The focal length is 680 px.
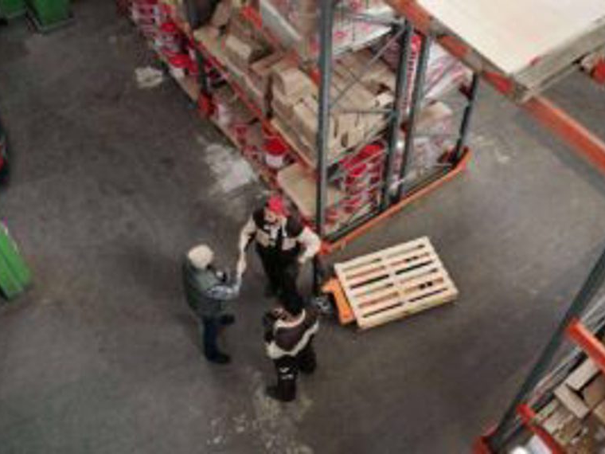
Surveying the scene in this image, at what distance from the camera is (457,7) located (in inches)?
172

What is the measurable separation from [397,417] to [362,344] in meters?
0.92

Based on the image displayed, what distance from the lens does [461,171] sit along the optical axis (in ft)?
30.0

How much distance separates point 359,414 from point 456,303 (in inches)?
70.8

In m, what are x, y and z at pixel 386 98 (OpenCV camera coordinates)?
(0.87, -1.33, 7.05)

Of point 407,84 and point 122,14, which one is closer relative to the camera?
point 407,84

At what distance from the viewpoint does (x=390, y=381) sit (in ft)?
24.5

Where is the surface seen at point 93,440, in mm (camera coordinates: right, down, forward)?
(-2203, 2254, 7222)

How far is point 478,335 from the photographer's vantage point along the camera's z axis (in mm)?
7774

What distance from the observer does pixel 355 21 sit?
6080 mm

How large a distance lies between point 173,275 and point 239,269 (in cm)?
163

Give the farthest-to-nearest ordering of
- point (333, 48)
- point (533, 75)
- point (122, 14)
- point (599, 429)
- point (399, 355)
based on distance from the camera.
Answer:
point (122, 14) > point (399, 355) > point (333, 48) > point (599, 429) > point (533, 75)

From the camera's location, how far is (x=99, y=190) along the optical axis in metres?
9.22

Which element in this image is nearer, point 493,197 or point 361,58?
point 361,58

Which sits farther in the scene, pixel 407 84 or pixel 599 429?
pixel 407 84

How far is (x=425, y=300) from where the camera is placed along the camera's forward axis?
778 cm

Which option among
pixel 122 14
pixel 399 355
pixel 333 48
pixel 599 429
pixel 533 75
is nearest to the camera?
pixel 533 75

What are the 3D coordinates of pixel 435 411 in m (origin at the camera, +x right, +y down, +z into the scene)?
(1.43, 1.97, 7.28)

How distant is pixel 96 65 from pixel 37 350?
15.7 ft

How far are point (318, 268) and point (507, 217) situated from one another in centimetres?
266

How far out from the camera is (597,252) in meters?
8.38

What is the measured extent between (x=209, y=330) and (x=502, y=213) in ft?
13.4

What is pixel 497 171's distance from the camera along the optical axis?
9.17 meters
